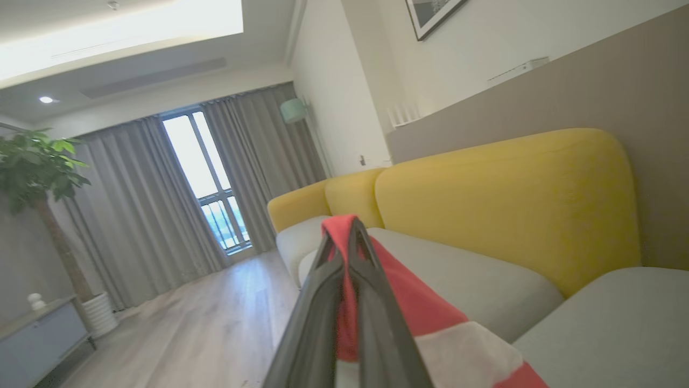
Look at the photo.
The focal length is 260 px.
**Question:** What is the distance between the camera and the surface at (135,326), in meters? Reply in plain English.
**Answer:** The estimated depth of the surface at (135,326) from the camera is 2.34 m.

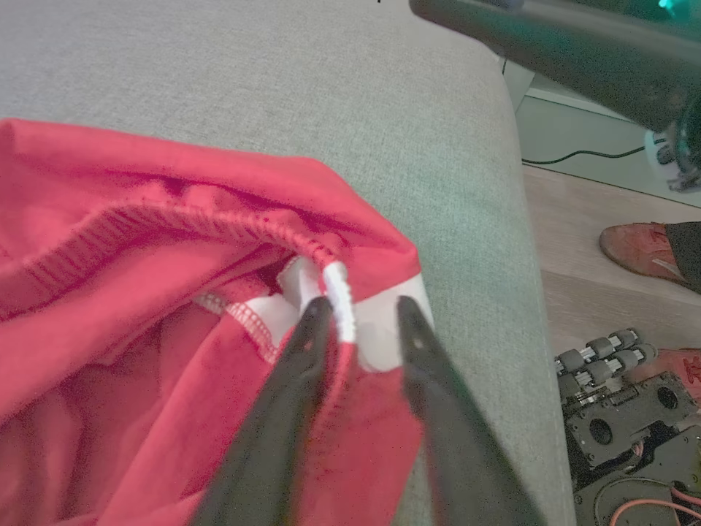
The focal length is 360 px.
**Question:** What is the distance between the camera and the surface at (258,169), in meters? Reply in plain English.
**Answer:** The estimated depth of the surface at (258,169) from the camera is 0.13 m.

